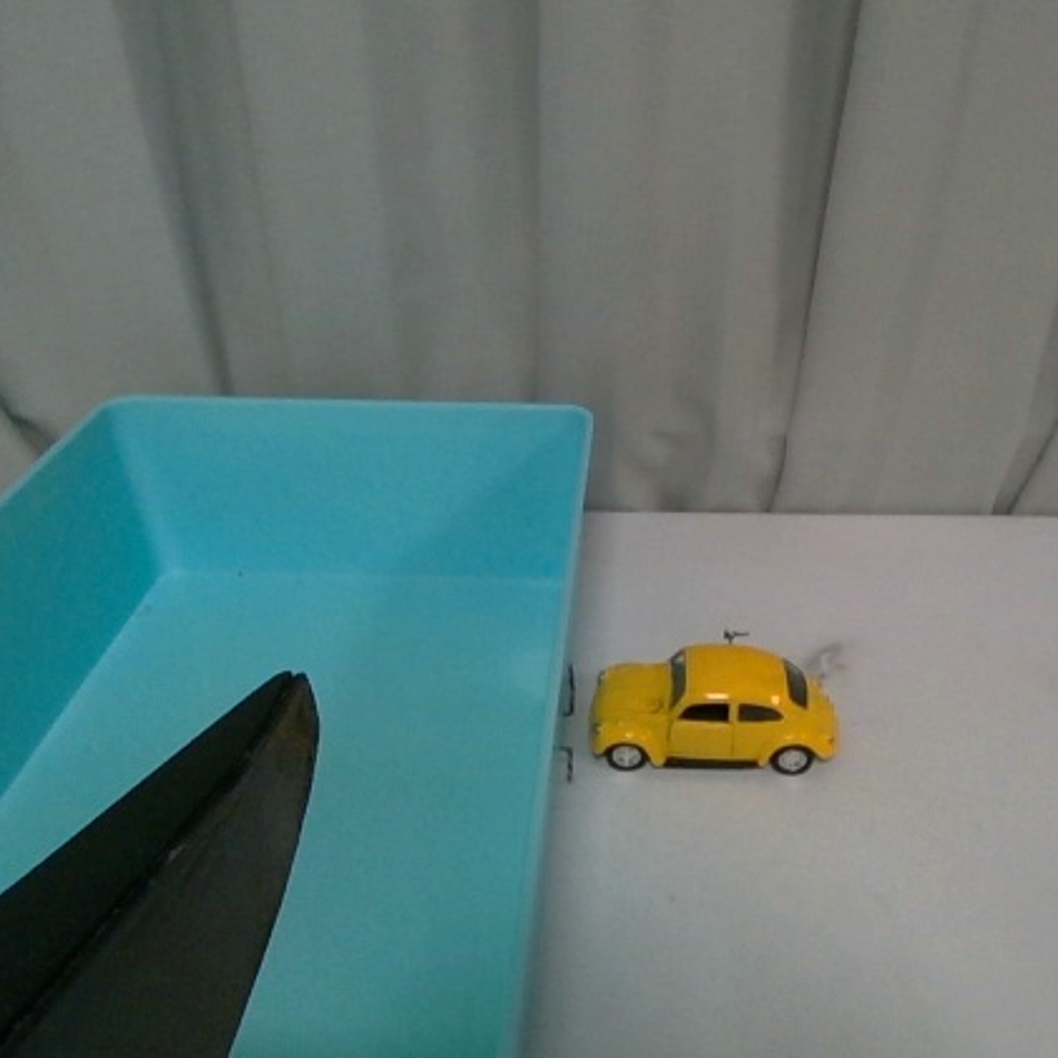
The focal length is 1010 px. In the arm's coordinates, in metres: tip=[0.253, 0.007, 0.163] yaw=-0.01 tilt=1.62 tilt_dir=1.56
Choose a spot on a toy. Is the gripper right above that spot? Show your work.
Toy: pixel (714, 714)
Where the gripper would land: below the picture
Gap right in the picture ≈ 0.040 m
Gap up in the picture ≈ 0.239 m
Picture right, in the arm's axes = (cos(yaw), sin(yaw)) = (cos(-0.01), sin(-0.01)) = (1.000, -0.010)
Picture up, in the arm's axes = (-sin(yaw), cos(yaw)) = (0.010, 1.000)
Move = gap right * picture right + gap up * picture up = 0.040 * (1.000, -0.010) + 0.239 * (0.010, 1.000) = (0.042, 0.239) m
Target = tip + move = (0.253, 0.007) + (0.042, 0.239) = (0.295, 0.246) m
Length of the move = sqrt(0.042^2 + 0.239^2) = 0.243 m
Lined up (within 0.02 m)? 0.243 >= 0.02, so no
